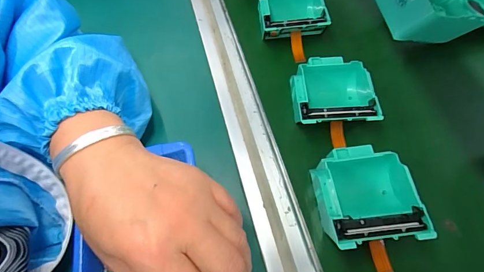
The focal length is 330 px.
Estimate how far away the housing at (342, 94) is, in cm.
33.2
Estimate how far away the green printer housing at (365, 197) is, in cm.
27.9
